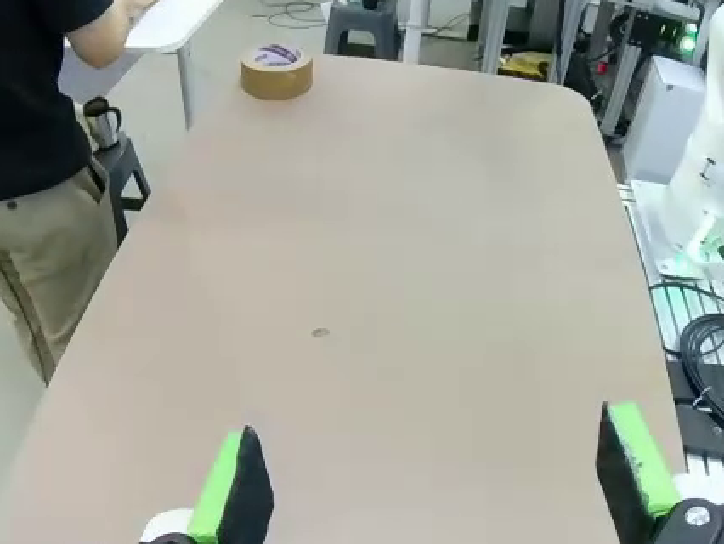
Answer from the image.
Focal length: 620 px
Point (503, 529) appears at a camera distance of 46.4 centimeters.
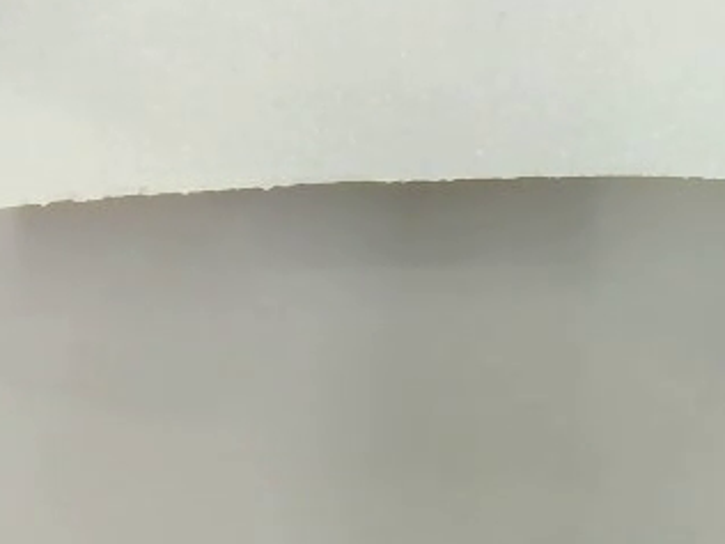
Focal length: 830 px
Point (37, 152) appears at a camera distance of 27.1 centimeters.
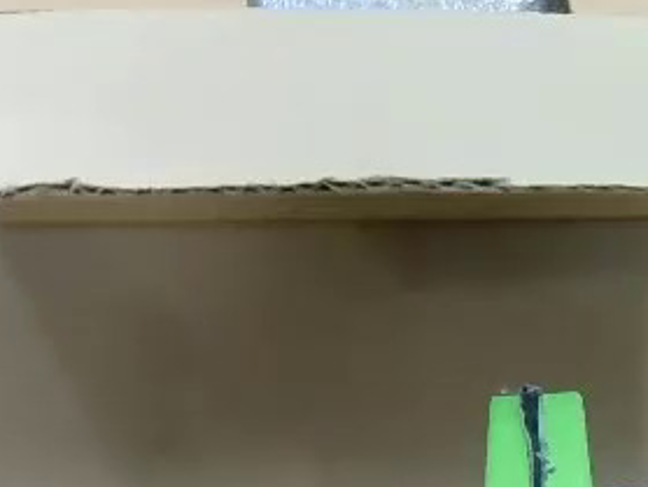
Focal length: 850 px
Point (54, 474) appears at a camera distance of 27.9 centimeters.
